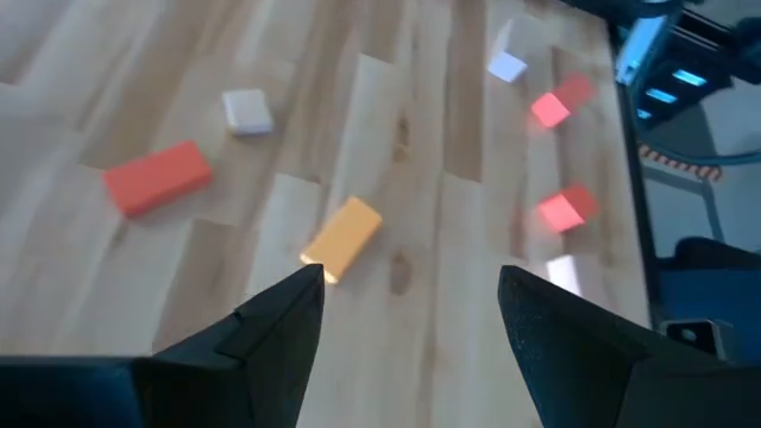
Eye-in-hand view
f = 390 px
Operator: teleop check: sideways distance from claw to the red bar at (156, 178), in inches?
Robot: Left 6.3 inches
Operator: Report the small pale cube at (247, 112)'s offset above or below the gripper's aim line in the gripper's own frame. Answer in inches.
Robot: Up 1.2 inches
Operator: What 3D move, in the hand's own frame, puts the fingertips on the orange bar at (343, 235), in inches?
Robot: Left 1.6 inches; down 2.0 inches; forward 6.2 inches
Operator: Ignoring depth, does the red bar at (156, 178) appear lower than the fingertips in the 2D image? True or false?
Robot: False
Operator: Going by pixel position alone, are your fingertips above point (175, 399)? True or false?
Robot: True
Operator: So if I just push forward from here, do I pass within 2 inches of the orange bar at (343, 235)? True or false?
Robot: False
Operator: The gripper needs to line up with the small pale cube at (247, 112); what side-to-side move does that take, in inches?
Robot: Left 4.4 inches
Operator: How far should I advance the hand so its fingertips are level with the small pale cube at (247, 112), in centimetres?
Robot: Roughly 20.0 centimetres
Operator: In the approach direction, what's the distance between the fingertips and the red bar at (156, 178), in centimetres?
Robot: Roughly 14.6 centimetres
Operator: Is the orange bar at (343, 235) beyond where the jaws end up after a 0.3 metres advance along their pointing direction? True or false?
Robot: False
